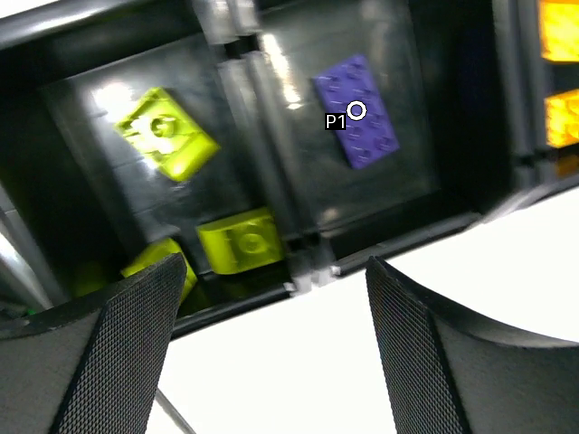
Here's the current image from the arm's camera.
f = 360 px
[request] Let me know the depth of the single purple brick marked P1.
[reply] 21.8 cm
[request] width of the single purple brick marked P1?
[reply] 3.4 cm
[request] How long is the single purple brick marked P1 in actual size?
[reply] 6.4 cm
